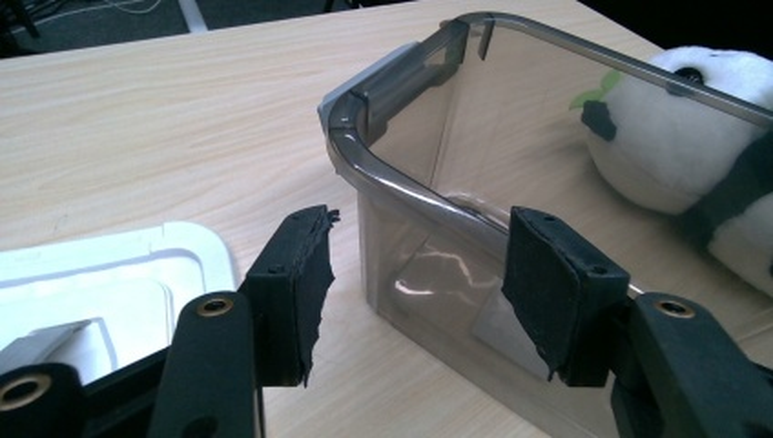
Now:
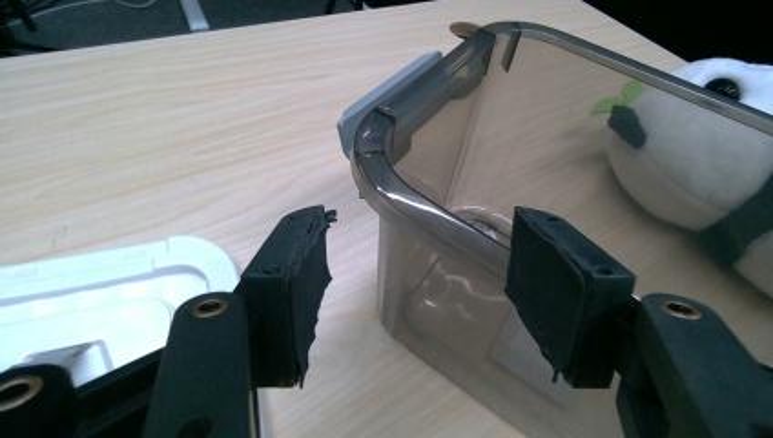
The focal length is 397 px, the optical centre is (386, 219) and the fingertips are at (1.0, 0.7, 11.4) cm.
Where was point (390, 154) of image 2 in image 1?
[365, 133]
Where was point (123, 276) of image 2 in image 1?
[120, 259]
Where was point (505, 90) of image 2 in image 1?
[483, 78]
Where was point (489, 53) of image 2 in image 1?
[464, 42]
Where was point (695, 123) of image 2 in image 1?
[659, 114]
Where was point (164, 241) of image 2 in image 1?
[161, 227]
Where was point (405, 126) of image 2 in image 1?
[380, 109]
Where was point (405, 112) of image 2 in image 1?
[380, 95]
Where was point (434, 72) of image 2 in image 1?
[411, 59]
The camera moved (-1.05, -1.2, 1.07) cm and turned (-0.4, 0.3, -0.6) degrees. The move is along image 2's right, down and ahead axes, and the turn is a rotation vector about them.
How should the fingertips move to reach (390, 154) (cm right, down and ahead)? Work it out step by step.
In image 1: (365, 133)
Lens distortion: small
Corrected for the turn = (365, 133) rotated by (0.4, -0.3, 0.6) degrees = (364, 130)
Disparity in x = 364 - 390 = -26 px
Pixels from centre = 364 - 386 = -22 px
Depth = (focal length * move right - pixels from centre * move ahead) / disparity = (397 * (-1.05) - (-22) * 1.07) / (-26) = (-416.85 - (-23.54)) / (-26) = -393.31 / (-26) = 15.1 cm
Right of the camera = (x - centre x) * depth / focal length = (390 - 386) * 15.1 / 397 = 0.2 cm
Down from the camera = (y - centre y) * depth / focal length = (154 - 219) * 15.1 / 397 = -2.5 cm
From the fingertips = (right, down, depth) - fingertips = (0.2, -2.5, 15.1) - (1.0, 0.7, 11.4) = (-0.8, -3.2, 3.7) cm
Between the fingers? no
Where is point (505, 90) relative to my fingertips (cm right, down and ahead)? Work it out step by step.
In image 1: (483, 78)
Lens distortion: small
Corrected for the turn = (483, 78) rotated by (0.4, -0.3, 0.6) degrees = (483, 76)
Disparity in x = 483 - 505 = -22 px
Pixels from centre = 483 - 386 = 97 px
Depth = (focal length * move right - pixels from centre * move ahead) / disparity = (397 * (-1.05) - 97 * 1.07) / (-22) = (-416.85 - 103.79) / (-22) = -520.64 / (-22) = 23.7 cm
Right of the camera = (x - centre x) * depth / focal length = (505 - 386) * 23.7 / 397 = 7.1 cm
Down from the camera = (y - centre y) * depth / focal length = (90 - 219) * 23.7 / 397 = -7.7 cm
From the fingertips = (right, down, depth) - fingertips = (7.1, -7.7, 23.7) - (1.0, 0.7, 11.4) = (6.1, -8.4, 12.3) cm
Between the fingers? no
